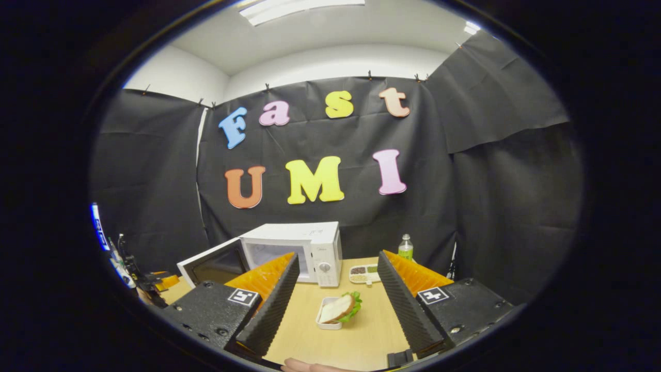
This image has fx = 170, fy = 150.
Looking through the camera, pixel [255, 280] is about 8.6 centimetres away.
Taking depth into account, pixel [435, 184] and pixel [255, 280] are 102.9 centimetres apart.
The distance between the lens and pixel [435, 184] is 86.1 centimetres.
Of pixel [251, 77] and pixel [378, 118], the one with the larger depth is pixel [251, 77].
